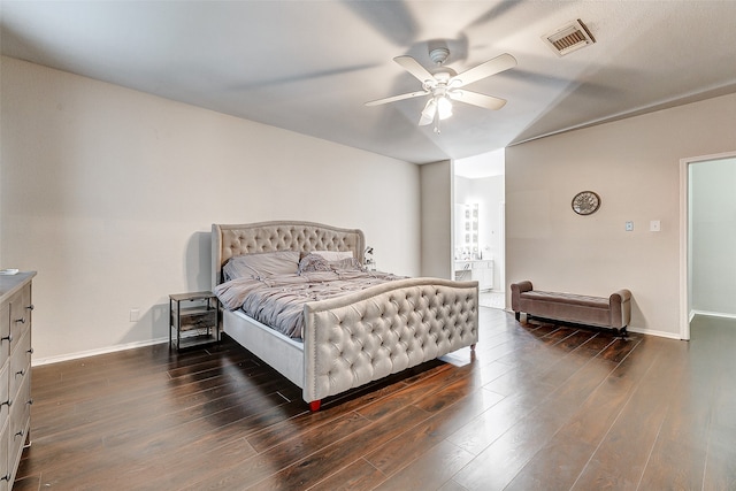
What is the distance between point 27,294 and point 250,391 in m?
1.47

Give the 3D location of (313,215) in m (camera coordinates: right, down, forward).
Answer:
(-0.82, -0.45, 4.98)

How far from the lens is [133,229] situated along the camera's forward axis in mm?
3457

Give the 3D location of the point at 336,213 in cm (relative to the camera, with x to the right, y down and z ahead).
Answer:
(-51, -51, 529)

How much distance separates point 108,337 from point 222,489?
2648mm

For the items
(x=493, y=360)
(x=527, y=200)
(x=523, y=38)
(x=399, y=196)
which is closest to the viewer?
(x=523, y=38)

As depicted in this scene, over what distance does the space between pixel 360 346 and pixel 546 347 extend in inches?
90.6

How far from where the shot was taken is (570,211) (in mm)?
4664

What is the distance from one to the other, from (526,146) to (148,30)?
4854 millimetres

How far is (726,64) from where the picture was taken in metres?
2.89

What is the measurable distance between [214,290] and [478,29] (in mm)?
3523

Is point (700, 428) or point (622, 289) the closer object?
point (700, 428)

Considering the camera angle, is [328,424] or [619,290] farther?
[619,290]

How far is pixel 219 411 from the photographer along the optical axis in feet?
7.38

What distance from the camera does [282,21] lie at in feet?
7.59

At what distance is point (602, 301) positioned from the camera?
13.3ft

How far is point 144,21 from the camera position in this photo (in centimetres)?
233

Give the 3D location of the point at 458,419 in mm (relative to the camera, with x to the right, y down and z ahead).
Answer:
(585, 1126, 2145)

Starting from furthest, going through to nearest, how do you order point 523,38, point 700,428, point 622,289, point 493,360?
point 622,289 → point 493,360 → point 523,38 → point 700,428

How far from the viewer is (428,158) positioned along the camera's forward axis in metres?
6.18

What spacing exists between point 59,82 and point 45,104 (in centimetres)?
25

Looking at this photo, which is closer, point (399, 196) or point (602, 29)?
point (602, 29)

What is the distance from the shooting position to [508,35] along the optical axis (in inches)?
96.2
